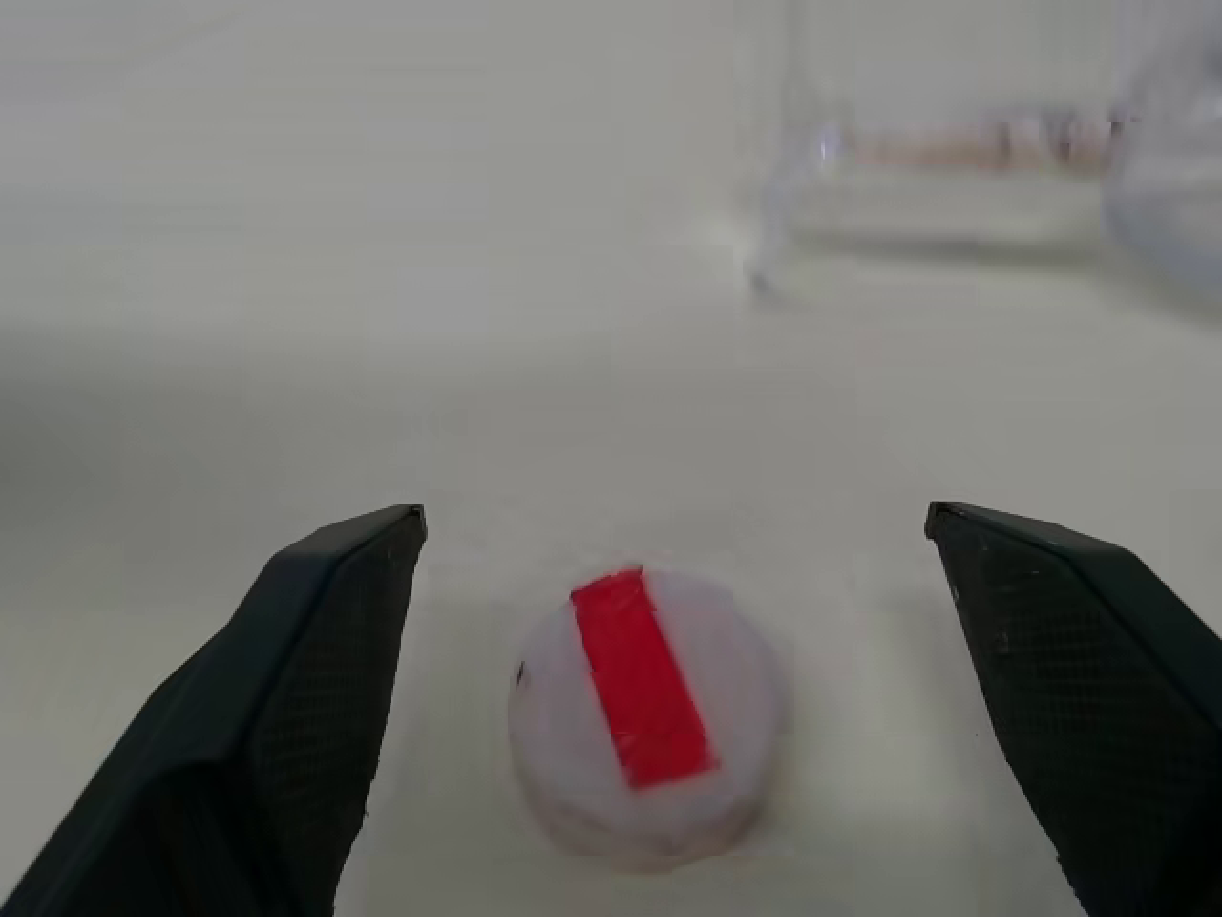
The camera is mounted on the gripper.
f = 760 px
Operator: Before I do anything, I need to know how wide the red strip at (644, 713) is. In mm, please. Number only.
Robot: 10
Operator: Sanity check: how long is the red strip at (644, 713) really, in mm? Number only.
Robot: 26
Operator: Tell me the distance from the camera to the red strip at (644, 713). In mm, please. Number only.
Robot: 88
